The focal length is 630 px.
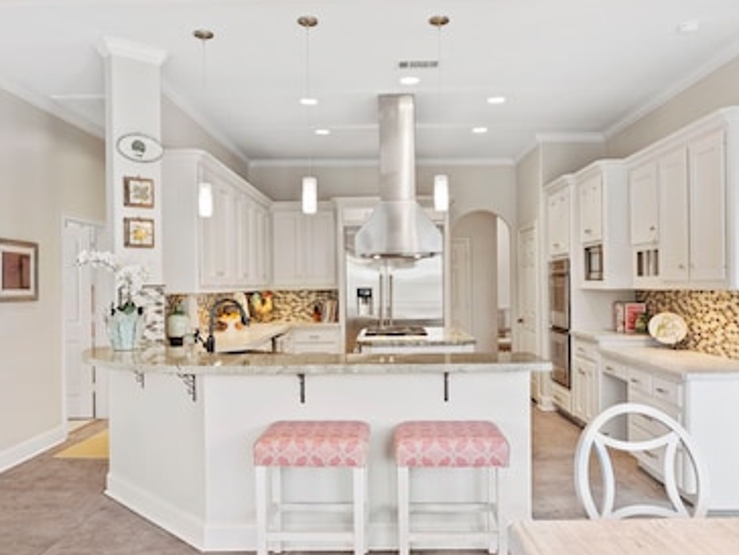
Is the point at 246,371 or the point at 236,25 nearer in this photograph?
the point at 246,371

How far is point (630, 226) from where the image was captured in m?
5.40

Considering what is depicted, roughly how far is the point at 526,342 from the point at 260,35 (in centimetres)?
499

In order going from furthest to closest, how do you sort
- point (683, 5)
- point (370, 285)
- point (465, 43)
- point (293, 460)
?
1. point (370, 285)
2. point (465, 43)
3. point (683, 5)
4. point (293, 460)

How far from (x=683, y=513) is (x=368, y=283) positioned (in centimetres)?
578

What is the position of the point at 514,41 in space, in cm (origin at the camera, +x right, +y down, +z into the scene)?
(97, -156, 428)

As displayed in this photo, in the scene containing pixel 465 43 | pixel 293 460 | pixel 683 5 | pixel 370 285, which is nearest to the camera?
pixel 293 460

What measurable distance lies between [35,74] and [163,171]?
1.07m

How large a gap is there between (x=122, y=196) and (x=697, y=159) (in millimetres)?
3761

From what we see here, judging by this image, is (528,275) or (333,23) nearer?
(333,23)

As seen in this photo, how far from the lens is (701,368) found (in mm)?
3728

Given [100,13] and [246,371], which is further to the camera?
[100,13]

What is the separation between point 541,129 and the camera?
6650 millimetres

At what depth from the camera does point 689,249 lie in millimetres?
4340

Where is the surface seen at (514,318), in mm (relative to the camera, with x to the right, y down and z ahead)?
(1896, 539, 8158)

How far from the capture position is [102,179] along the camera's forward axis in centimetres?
630

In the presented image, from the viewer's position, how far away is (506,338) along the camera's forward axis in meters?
12.1

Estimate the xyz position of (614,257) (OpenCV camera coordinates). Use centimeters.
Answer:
(216, -17, 552)

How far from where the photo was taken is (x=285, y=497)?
127 inches

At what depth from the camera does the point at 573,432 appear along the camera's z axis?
575cm

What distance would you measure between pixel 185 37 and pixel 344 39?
1006mm

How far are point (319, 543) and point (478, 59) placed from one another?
3446 mm

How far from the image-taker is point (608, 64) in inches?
185
